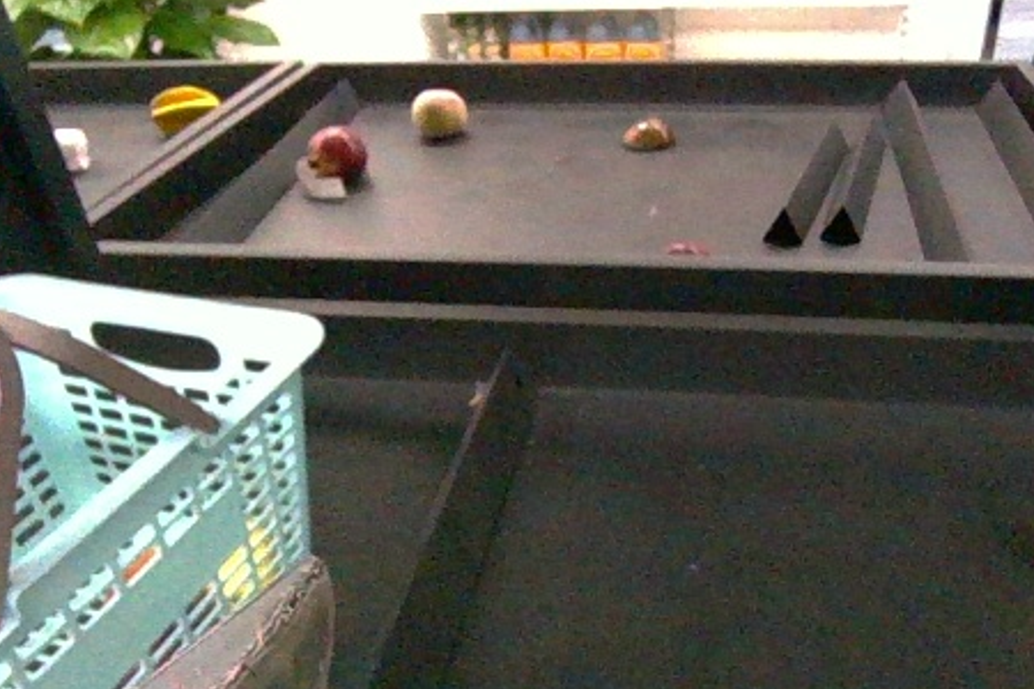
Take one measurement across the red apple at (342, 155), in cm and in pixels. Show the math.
Actual size ≈ 7.7 cm
Opposite edges: (309, 155), (366, 155)
Size in pixels = 366 − 309 = 57 px
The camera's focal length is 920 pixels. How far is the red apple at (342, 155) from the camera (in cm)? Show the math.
Depth = focal length × actual size ÷ size in pixels = 920 × 7.7 ÷ 57 = 124.3 cm
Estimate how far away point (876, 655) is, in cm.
59.1
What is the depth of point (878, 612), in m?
0.62
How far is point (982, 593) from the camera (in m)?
0.63
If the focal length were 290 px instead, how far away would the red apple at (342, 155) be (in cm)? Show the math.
Depth = focal length × actual size ÷ size in pixels = 290 × 7.7 ÷ 57 = 39.2 cm
